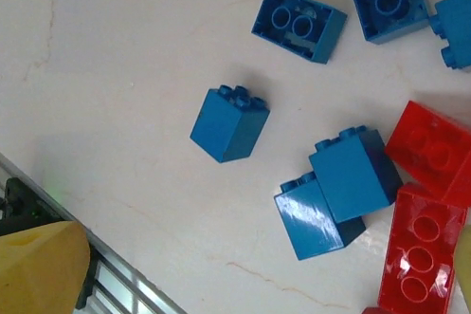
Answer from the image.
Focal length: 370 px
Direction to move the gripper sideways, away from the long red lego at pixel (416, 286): left.
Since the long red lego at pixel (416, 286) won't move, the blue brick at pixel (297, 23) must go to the right in the image to meet it.
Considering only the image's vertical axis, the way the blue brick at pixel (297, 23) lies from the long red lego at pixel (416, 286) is up.
